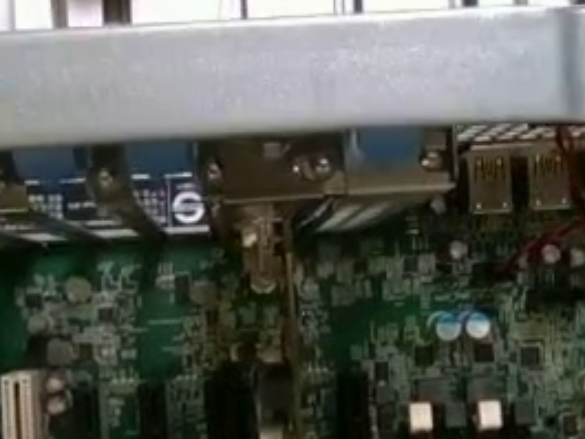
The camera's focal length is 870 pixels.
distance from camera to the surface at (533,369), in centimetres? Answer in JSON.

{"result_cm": 27.7}

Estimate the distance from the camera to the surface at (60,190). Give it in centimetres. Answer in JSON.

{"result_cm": 16.3}

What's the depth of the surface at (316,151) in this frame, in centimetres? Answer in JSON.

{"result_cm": 16.6}

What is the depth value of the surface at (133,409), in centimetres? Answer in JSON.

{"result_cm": 26.6}

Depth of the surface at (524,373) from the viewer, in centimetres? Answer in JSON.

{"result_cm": 27.7}

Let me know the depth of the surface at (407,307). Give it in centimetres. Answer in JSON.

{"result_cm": 27.6}

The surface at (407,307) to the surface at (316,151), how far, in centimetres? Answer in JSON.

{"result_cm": 12.2}

